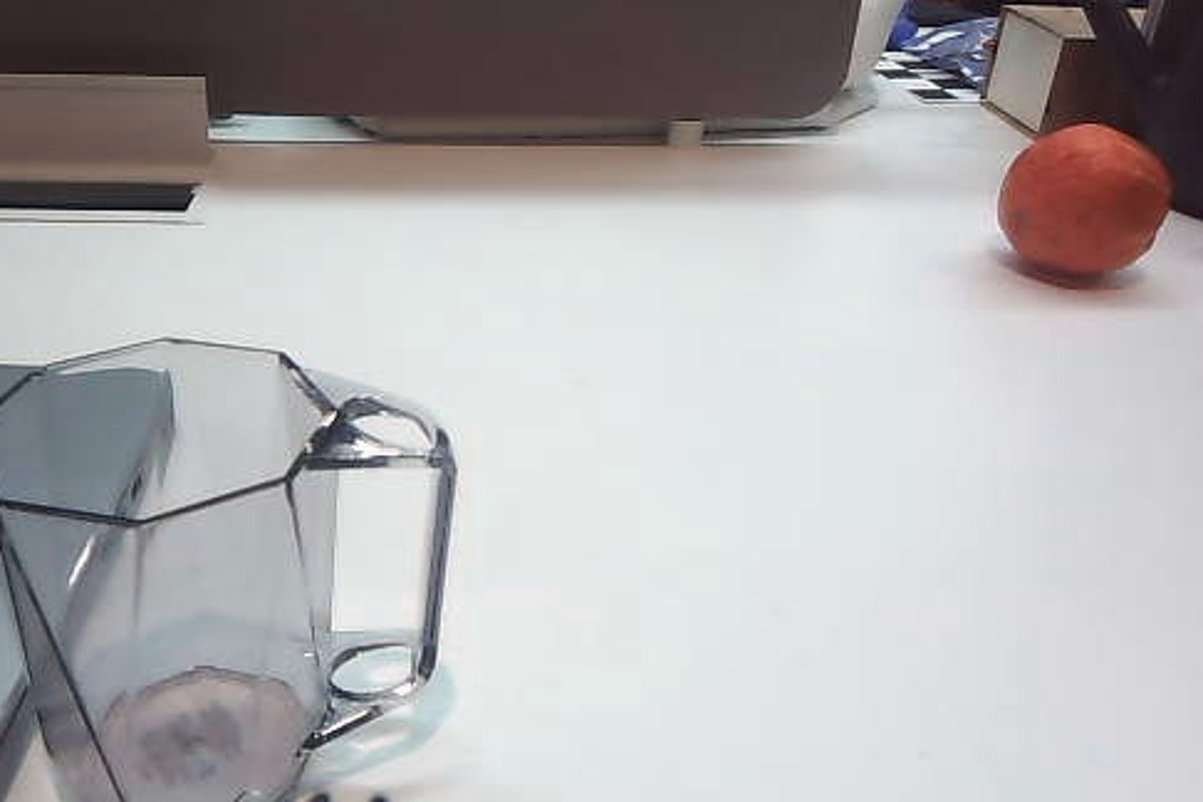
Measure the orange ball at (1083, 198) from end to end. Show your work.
Actual span ≈ 7.5 cm
Opposite edges: (1049, 268), (1118, 131)
Span in pixels = √((1118 - 1049)² + (268 - 131)²) = 153 px
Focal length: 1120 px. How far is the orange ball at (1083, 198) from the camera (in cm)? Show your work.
Distance = focal length × actual span / span in pixels = 1120 × 7.5 / 153 = 54.9 cm
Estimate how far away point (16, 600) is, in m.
0.237
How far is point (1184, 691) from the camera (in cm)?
32.9
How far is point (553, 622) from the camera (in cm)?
34.8
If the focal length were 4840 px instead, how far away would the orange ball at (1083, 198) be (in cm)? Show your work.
Distance = focal length × actual span / span in pixels = 4840 × 7.5 / 153 = 237.3 cm
